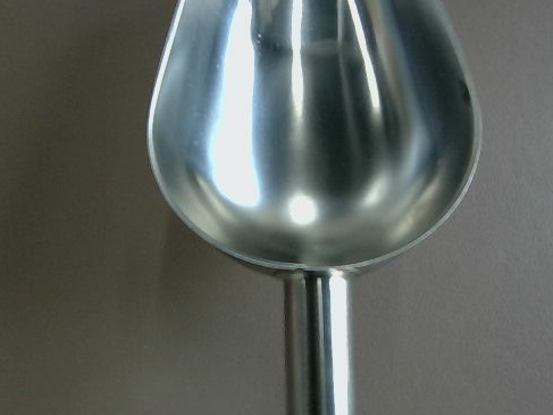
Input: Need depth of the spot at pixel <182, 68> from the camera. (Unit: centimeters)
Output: 15.7
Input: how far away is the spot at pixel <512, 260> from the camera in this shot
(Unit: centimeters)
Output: 21.6
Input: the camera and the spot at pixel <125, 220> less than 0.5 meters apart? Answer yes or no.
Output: yes
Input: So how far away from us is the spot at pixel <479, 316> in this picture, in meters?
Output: 0.213
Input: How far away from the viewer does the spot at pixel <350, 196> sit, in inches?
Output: 6.2
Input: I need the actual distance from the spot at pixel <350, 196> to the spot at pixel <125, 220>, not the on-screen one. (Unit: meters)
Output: 0.104
